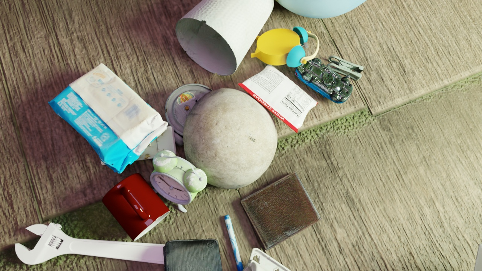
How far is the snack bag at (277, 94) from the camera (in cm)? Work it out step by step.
Opposite edges: (238, 83), (298, 131)
True size ≈ 14.3 cm
Size in pixels = √((298 − 238)² + (131 − 83)²) = 77 px
Focal length ≈ 350 px
Distance from the camera = focal length × true size ÷ size in pixels = 350 × 14.3 ÷ 77 = 65.0 cm
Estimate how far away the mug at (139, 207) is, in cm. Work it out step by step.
Opposite edges: (117, 183), (152, 228)
True size ≈ 9.1 cm
Size in pixels = √((152 − 117)² + (228 − 183)²) = 57 px
Distance from the camera = focal length × true size ÷ size in pixels = 350 × 9.1 ÷ 57 = 55.9 cm
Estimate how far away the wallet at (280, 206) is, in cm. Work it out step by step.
Opposite edges: (252, 225), (308, 195)
True size ≈ 11.4 cm
Size in pixels = √((308 − 252)² + (225 − 195)²) = 64 px
Distance from the camera = focal length × true size ÷ size in pixels = 350 × 11.4 ÷ 64 = 62.3 cm
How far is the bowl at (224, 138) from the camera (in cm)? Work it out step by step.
Opposite edges: (230, 88), (230, 188)
True size ≈ 17.0 cm
Size in pixels = 188 − 88 = 100 px
Distance from the camera = focal length × true size ÷ size in pixels = 350 × 17.0 ÷ 100 = 59.5 cm
